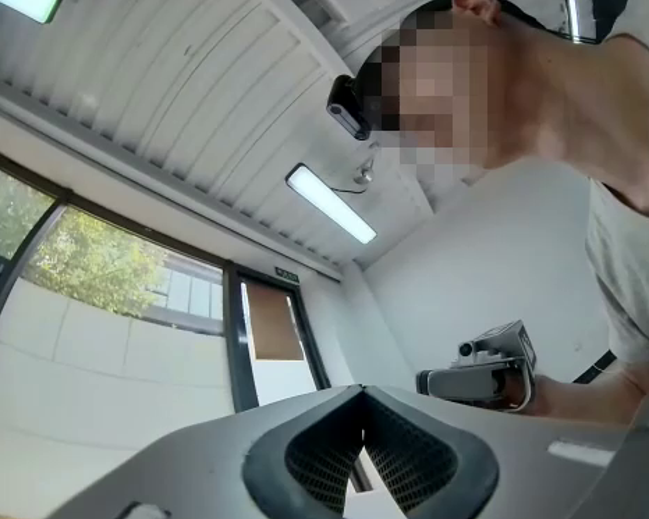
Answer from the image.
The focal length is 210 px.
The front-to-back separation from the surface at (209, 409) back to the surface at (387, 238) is 1.86 metres.
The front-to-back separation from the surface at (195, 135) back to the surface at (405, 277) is 1.12 metres.
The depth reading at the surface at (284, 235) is 2.41 metres.
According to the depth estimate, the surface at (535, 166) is 1.85 metres from the camera.
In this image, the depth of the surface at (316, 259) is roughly 2.67 metres.
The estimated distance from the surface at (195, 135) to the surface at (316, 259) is 1.82 metres.
